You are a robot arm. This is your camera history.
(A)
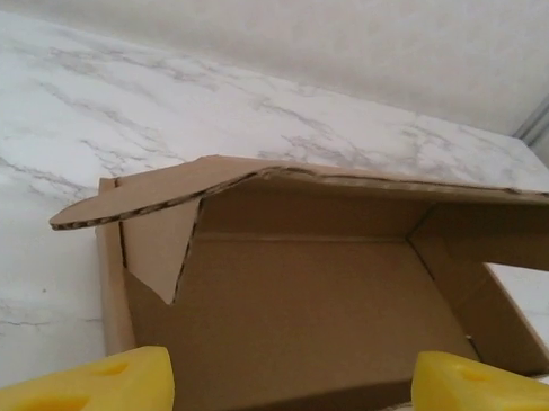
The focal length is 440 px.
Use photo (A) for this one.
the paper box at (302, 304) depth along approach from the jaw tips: 176 mm
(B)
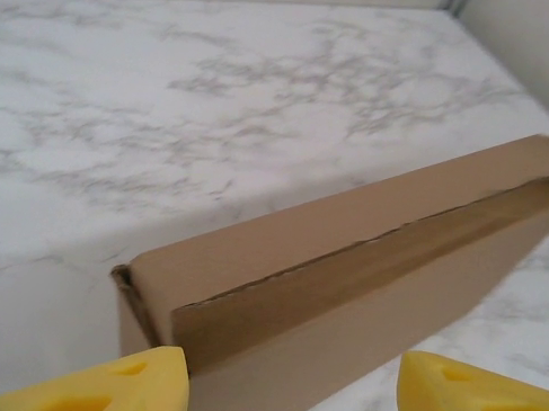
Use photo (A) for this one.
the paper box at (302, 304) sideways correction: 4 mm to the right
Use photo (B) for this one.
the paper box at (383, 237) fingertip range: 86 mm
